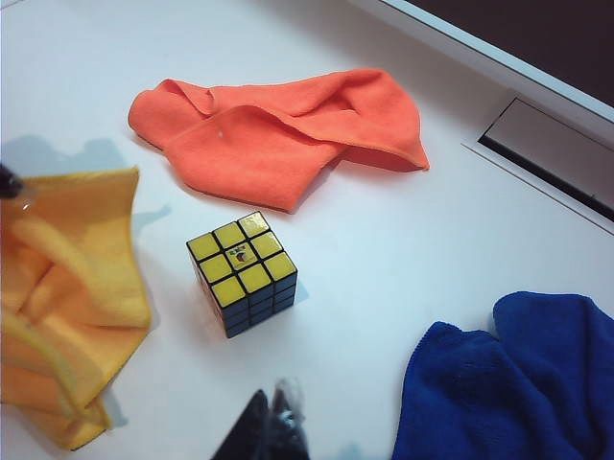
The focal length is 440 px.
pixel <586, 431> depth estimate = 29.5 cm
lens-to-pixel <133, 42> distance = 49.5 cm
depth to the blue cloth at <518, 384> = 27.8 cm
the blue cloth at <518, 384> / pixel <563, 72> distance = 36.9 cm
